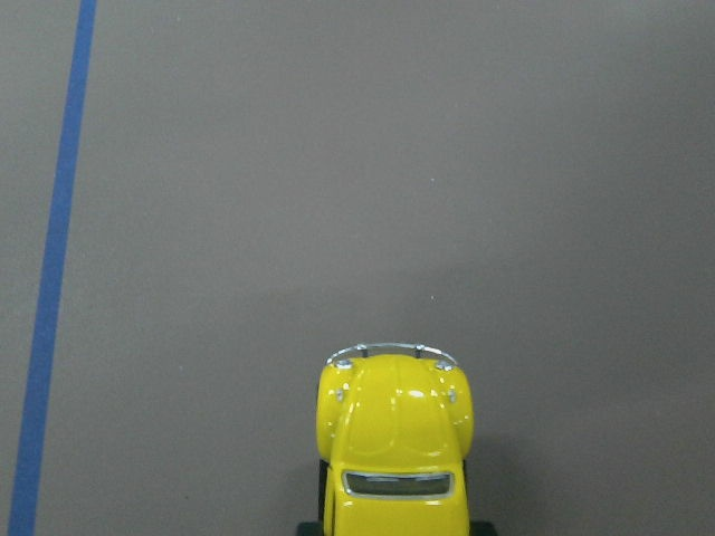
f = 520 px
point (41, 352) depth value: 23.0 cm.
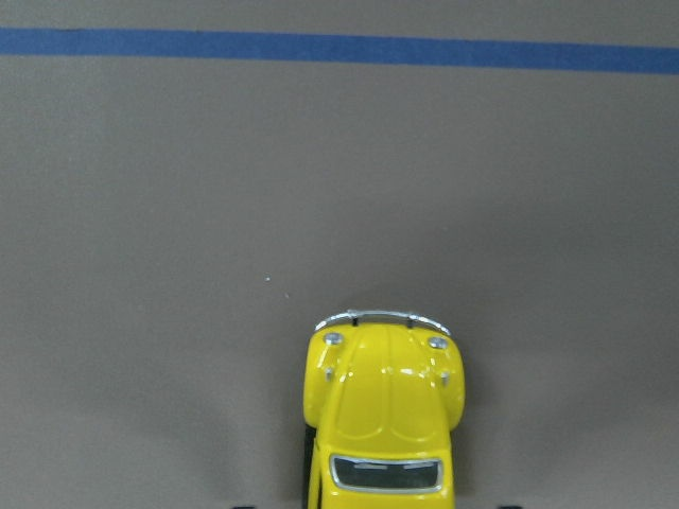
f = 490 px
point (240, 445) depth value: 16.5 cm.
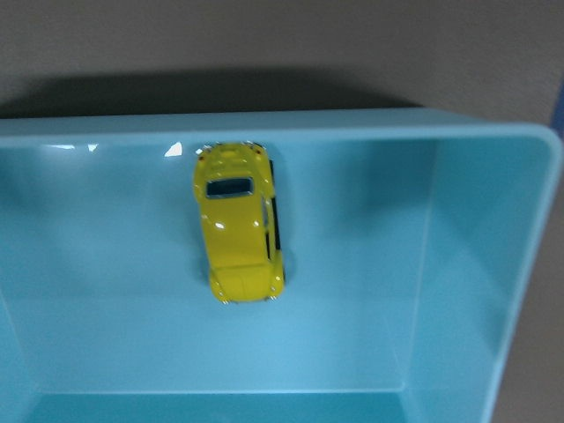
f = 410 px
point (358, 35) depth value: 22.5 cm.
